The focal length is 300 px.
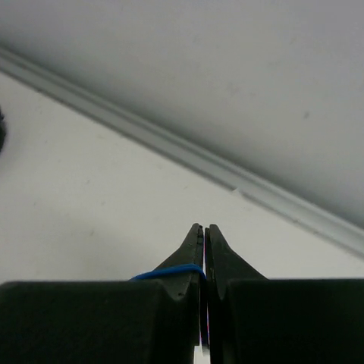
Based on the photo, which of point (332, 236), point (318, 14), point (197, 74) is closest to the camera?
point (318, 14)

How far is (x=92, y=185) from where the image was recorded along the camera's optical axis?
47.1cm

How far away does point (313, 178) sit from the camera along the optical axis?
451 millimetres

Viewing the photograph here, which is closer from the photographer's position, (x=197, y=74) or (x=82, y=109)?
(x=197, y=74)

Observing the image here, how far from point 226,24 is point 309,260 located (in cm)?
33.7

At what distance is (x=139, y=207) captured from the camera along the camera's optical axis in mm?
456

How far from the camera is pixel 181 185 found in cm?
47.3

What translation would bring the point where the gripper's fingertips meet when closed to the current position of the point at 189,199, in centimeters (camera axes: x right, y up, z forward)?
(0.1, -0.3, 31.5)

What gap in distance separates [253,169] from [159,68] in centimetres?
22.6

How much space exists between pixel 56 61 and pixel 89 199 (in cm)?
29.6

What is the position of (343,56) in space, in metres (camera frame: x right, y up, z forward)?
(0.164, 0.128, 0.289)

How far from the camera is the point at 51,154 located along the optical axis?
0.494 meters

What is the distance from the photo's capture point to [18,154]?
49.3cm

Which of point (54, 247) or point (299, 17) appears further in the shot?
point (54, 247)

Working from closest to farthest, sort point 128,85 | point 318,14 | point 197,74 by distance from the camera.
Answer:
point 318,14, point 197,74, point 128,85

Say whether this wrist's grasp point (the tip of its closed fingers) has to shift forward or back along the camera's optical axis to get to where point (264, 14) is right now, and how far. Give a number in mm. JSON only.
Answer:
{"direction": "forward", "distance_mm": 153}

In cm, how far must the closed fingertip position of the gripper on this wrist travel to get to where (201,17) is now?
29.3

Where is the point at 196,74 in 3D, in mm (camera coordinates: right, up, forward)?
(21, 151, 420)

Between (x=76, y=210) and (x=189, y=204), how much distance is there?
167 mm

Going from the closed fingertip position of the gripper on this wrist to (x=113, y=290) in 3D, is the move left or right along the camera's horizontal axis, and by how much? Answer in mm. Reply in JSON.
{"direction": "left", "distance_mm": 19}

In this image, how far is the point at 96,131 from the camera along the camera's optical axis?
51.6cm

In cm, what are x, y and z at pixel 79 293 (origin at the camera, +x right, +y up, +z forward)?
(-1.1, -1.2, 3.4)

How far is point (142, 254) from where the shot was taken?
424 millimetres

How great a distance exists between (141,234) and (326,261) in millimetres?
276

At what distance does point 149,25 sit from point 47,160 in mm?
258

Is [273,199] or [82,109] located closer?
[273,199]

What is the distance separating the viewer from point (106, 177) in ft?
1.568
